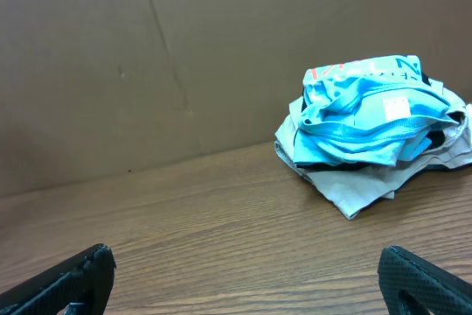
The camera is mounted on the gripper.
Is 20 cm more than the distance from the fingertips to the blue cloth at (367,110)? No
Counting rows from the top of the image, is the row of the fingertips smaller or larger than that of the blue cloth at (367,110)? The row number is larger for the fingertips.
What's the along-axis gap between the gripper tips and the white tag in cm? Along the tool axis, the white tag sits beyond the tool tip by 25.2 cm.
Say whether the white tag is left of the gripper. No
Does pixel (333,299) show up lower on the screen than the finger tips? Yes.
